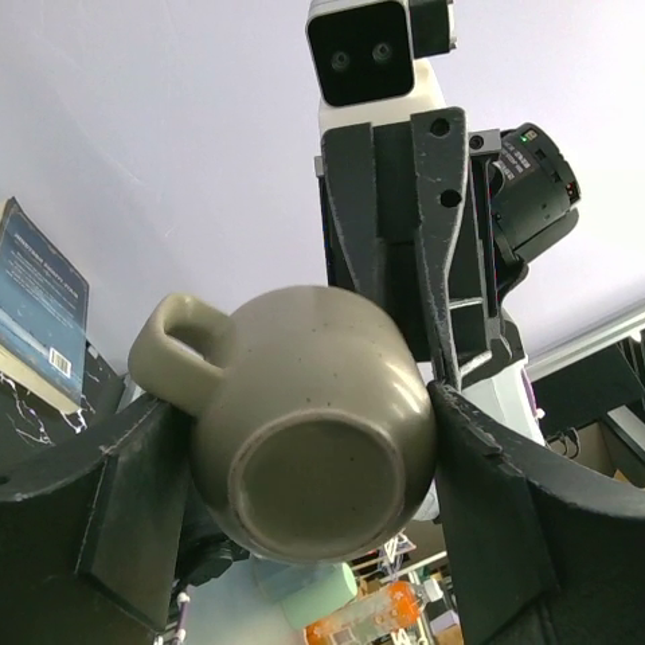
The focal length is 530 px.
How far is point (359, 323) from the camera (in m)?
0.13
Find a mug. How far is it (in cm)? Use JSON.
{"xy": [303, 389], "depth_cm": 11.1}
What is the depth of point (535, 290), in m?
0.78
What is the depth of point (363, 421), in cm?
10.8
